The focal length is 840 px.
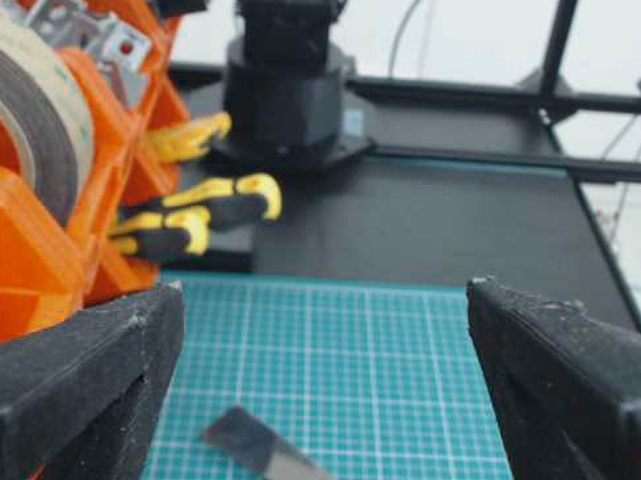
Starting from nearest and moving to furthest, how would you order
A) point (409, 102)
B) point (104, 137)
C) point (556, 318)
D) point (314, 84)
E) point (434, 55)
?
1. point (556, 318)
2. point (104, 137)
3. point (314, 84)
4. point (409, 102)
5. point (434, 55)

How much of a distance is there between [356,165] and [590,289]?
281 millimetres

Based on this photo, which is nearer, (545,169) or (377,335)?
(377,335)

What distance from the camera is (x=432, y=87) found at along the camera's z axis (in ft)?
3.460

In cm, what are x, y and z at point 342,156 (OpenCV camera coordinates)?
(2.3, -8.8, 88.1)

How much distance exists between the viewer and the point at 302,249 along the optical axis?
0.763m

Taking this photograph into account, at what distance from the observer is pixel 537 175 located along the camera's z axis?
918 millimetres

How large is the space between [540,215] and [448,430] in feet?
1.075

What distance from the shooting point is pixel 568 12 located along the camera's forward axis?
1018 mm

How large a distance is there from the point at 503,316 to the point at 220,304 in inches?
22.42

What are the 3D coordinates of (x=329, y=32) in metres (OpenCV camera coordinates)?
(0.009, -0.220, 0.889)

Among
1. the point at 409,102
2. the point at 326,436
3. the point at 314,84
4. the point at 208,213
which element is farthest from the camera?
the point at 409,102

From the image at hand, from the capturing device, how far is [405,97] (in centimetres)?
105.3

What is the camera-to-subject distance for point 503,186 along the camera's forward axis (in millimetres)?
891

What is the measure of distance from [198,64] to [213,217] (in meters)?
0.611

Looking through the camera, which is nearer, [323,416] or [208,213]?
[208,213]

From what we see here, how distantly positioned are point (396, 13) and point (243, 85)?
1400 mm

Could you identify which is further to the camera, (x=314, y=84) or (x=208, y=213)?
(x=314, y=84)

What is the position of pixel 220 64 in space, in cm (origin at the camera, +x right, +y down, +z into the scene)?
(-12.6, -22.0, 106.0)

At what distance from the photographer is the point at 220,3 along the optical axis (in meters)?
2.082

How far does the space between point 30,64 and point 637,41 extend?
2.149m

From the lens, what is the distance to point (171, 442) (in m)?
0.567

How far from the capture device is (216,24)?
6.929 feet
